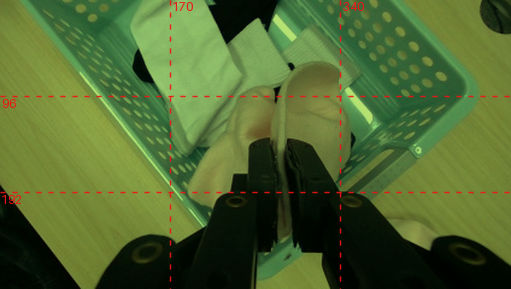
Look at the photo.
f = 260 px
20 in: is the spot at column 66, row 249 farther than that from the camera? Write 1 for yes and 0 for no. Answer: 0
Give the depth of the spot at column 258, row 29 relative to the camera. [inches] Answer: 9.8
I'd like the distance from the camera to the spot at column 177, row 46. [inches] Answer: 10.3
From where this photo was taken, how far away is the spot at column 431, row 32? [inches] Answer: 7.1
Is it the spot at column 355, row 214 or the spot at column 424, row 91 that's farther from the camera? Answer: spot at column 424, row 91
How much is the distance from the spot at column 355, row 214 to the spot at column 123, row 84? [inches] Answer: 9.5
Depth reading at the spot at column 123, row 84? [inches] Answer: 9.5
